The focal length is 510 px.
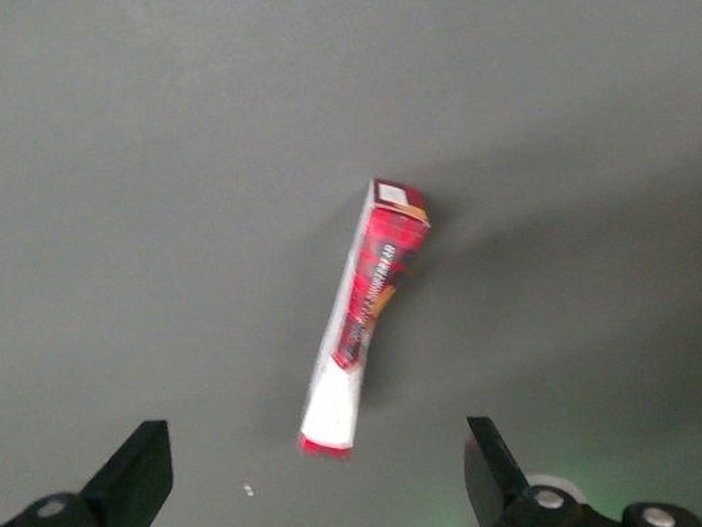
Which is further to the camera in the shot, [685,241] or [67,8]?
[685,241]

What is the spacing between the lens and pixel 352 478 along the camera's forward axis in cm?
54.1

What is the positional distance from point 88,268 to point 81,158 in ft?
0.322

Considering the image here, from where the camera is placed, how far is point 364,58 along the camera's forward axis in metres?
0.399

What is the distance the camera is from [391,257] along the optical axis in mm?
348

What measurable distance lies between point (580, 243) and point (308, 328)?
257 millimetres

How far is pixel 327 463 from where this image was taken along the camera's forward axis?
53.3 centimetres

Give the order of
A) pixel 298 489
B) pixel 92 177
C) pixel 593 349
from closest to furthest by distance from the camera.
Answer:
pixel 92 177, pixel 593 349, pixel 298 489

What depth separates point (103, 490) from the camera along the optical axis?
0.113m

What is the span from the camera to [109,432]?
0.519 m

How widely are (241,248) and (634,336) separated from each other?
1.239 ft

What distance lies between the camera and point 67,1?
1.260ft

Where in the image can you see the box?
(368, 327)

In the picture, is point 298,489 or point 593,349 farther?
point 298,489

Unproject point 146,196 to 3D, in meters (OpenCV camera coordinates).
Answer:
(-0.175, -0.057, 0.436)

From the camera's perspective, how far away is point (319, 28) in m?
0.391

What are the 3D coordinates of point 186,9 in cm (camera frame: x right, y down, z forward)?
(-12.6, -19.4, 38.7)

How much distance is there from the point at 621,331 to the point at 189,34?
0.461 m
